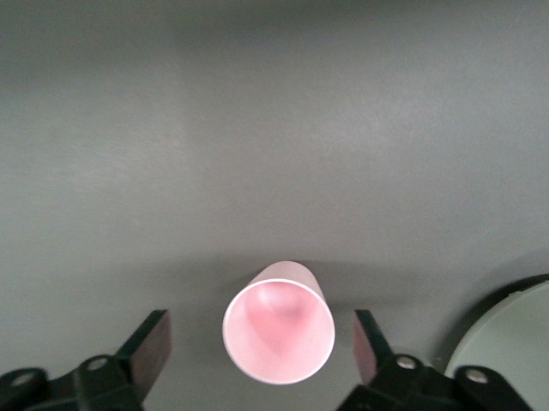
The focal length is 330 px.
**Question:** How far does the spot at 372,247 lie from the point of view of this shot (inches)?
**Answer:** It's roughly 11.7 in from the lens.

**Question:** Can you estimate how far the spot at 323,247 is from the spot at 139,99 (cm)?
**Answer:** It comes to 21.9 cm.

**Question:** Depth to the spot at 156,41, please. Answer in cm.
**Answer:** It's about 30.0 cm away.

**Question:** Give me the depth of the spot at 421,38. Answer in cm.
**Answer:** I'd say 27.7 cm.

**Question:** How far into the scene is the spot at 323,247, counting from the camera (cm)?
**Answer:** Its depth is about 30.2 cm.

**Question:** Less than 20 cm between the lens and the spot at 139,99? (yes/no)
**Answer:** no

